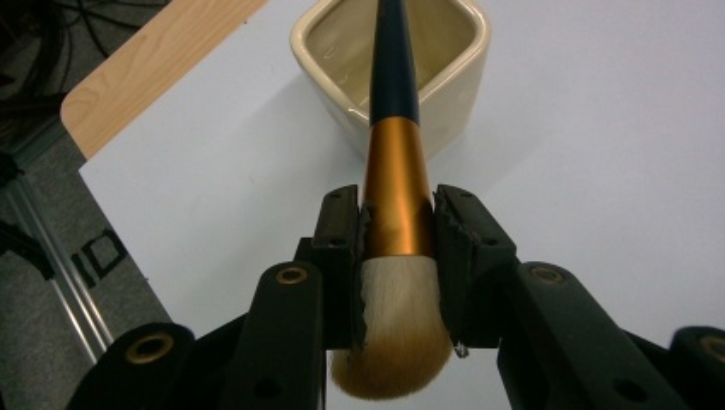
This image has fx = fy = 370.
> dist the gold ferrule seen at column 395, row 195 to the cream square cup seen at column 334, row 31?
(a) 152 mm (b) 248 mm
a
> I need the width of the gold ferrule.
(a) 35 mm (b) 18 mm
b
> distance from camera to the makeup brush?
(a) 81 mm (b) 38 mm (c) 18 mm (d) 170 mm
a
